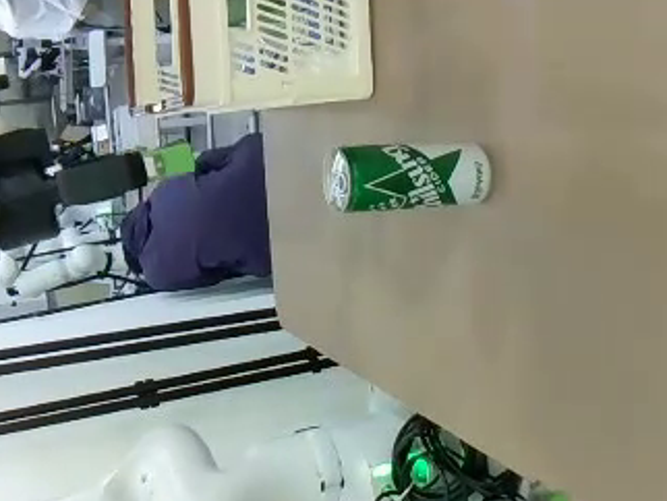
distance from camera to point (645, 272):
0.46 m
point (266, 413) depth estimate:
1.71 m
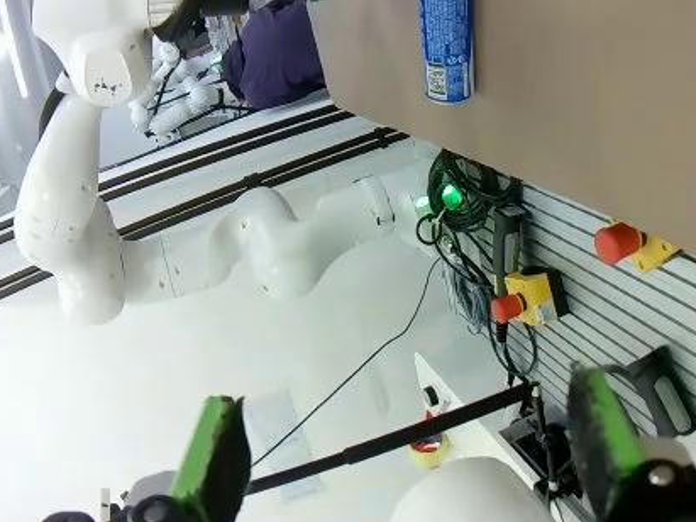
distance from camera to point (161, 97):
3.04 m
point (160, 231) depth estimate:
1.69 m
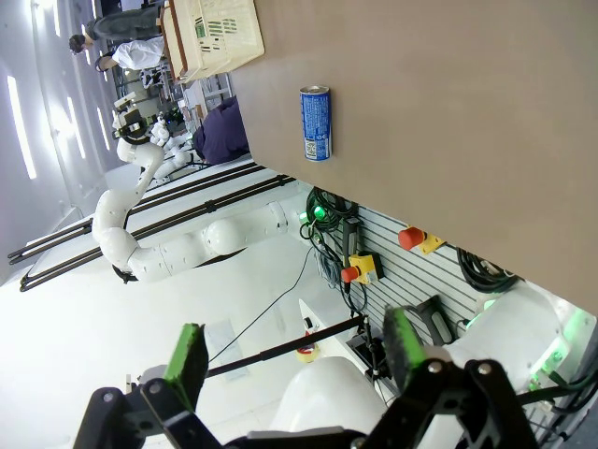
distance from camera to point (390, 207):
0.53 m
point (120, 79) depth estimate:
6.98 m
